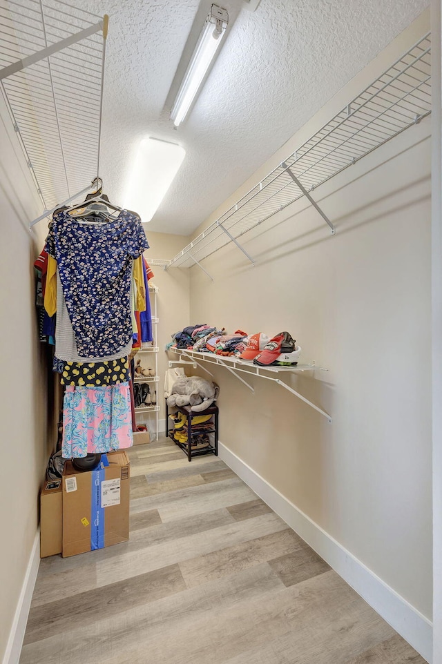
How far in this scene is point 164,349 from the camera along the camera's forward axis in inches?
159

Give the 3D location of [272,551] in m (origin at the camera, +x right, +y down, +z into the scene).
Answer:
(0.31, 1.31, 1.85)

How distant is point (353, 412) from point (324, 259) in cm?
86

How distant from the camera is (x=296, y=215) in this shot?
2021 mm

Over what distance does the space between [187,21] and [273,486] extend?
8.74 ft

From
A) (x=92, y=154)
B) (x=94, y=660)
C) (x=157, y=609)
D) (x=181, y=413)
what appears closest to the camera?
(x=94, y=660)

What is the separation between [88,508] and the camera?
187 cm

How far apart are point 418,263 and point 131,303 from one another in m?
1.44

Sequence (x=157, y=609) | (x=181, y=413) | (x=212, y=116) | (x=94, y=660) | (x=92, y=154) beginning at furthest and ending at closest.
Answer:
(x=181, y=413), (x=92, y=154), (x=212, y=116), (x=157, y=609), (x=94, y=660)

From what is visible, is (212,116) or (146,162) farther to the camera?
(146,162)

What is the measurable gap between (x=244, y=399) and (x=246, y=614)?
4.87 ft

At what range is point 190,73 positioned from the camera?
1.40 metres

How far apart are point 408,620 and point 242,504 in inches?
47.5

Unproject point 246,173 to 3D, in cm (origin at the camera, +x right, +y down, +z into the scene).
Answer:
(21, -128, 250)

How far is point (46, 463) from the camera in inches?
84.6

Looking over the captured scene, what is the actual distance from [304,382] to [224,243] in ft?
5.66

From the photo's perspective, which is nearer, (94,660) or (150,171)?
(94,660)

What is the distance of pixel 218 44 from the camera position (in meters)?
1.26

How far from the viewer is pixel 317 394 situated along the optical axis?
1.83 metres

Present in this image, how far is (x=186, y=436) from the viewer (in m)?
3.38

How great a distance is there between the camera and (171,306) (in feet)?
13.4

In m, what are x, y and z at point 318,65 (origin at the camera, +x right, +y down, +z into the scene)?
(0.46, -1.26, 1.46)

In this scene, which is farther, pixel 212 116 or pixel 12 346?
pixel 212 116
